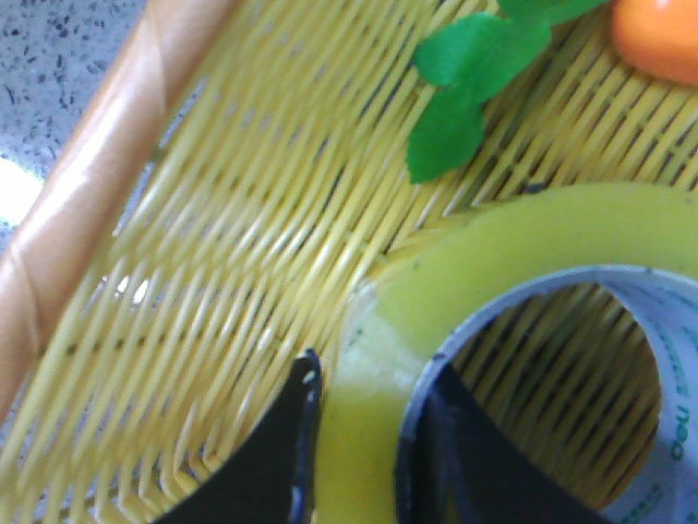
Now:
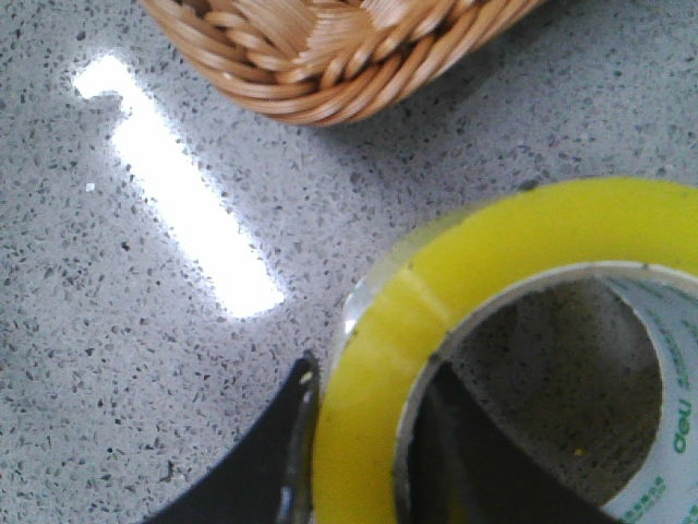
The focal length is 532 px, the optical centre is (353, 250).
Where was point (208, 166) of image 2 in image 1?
out of view
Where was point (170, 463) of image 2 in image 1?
out of view
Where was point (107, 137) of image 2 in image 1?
out of view
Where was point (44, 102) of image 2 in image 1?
out of view
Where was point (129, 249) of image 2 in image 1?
out of view
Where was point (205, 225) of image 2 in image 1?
out of view
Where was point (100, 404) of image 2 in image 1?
out of view
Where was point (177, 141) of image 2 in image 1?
out of view
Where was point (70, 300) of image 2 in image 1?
out of view
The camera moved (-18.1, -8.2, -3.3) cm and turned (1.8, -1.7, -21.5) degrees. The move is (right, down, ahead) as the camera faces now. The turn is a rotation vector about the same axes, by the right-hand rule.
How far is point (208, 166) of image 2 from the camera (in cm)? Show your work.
Match in image 1: out of view, so can't triangulate
Depth: about 18.1 cm
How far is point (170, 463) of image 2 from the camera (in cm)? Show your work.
Match in image 1: out of view, so can't triangulate
Depth: about 18.5 cm
